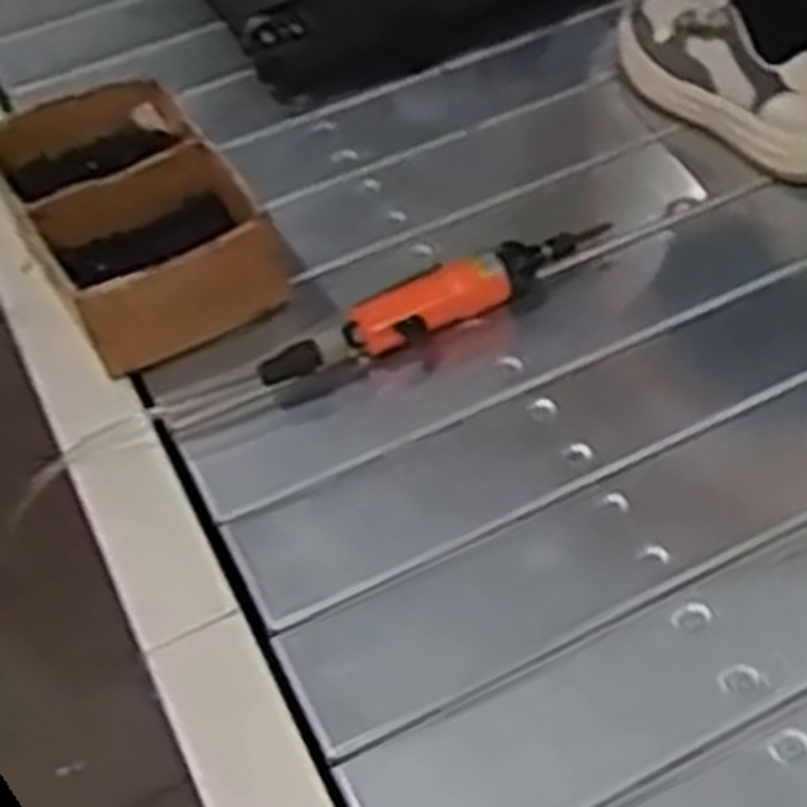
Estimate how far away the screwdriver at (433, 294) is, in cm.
100.0
